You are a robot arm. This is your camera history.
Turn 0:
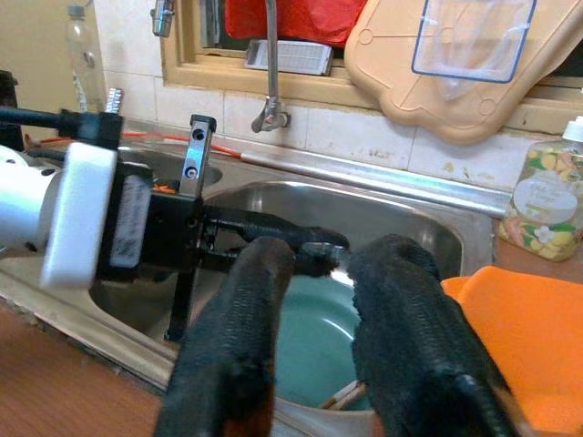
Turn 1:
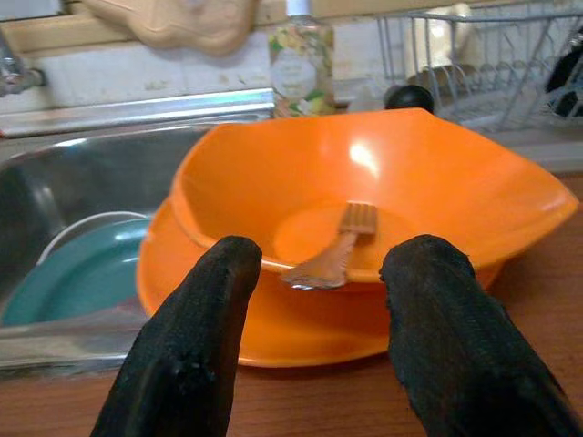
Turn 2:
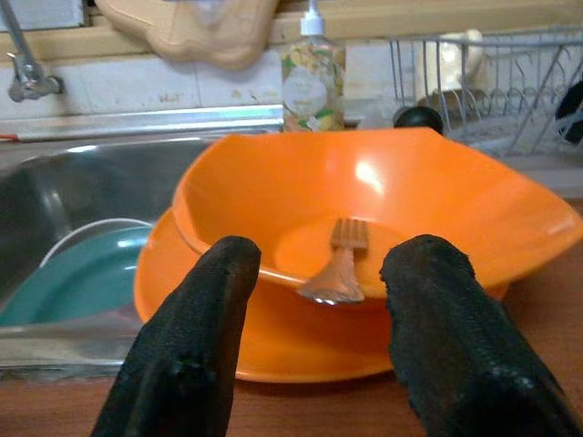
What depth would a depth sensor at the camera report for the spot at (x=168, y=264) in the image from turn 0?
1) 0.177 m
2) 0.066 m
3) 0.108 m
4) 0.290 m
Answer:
1)
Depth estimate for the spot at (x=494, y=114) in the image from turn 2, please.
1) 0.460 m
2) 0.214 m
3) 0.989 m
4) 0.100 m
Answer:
1)
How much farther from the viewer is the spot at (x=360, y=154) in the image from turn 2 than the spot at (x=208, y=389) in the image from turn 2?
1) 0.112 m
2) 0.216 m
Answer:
2)
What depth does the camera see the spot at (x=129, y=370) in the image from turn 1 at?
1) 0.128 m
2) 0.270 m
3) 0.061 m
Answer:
3)
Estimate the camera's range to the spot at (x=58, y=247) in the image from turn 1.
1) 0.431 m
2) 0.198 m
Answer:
1)
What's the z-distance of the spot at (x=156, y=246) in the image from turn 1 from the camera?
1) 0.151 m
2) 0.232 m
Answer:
2)
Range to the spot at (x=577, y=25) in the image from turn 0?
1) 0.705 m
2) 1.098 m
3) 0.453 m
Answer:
3)
